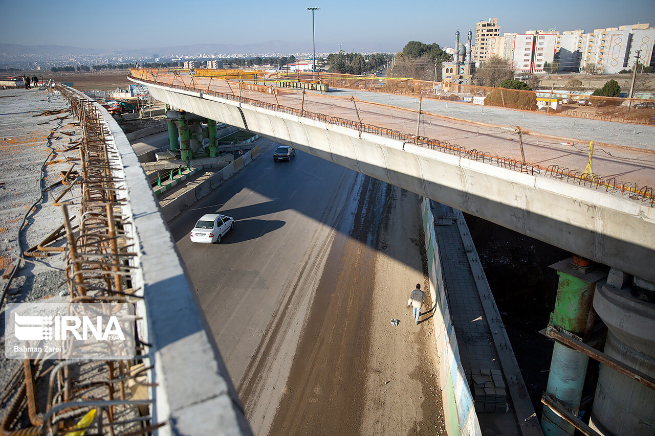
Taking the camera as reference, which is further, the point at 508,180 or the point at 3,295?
the point at 508,180

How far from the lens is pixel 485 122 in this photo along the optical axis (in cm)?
1644

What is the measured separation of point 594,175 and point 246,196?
18.6 meters

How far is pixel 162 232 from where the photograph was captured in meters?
4.34

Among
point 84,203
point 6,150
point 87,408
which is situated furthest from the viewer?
point 6,150

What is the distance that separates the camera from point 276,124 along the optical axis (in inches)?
662

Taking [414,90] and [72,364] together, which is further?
[414,90]

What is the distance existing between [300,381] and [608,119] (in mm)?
17067

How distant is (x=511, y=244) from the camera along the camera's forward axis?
20.2 metres

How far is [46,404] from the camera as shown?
3043 mm

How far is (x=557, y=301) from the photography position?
9383 millimetres

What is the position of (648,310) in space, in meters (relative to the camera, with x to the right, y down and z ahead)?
(6.22, 1.80, 7.54)

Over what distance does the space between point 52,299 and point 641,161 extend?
13.0 m

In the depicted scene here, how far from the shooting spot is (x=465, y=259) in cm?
1667

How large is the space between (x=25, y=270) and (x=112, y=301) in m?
2.26

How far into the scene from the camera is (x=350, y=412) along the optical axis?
364 inches

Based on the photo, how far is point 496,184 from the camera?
361 inches

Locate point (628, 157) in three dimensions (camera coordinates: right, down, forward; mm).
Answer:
(8289, -1676, 10703)

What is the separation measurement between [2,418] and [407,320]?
1118cm

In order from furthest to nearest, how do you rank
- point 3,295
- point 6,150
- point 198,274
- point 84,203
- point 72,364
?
point 198,274
point 6,150
point 84,203
point 3,295
point 72,364

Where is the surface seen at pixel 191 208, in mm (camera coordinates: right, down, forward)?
(-7660, -517, 21844)

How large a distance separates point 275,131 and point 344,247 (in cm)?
600

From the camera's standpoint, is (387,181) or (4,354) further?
(387,181)
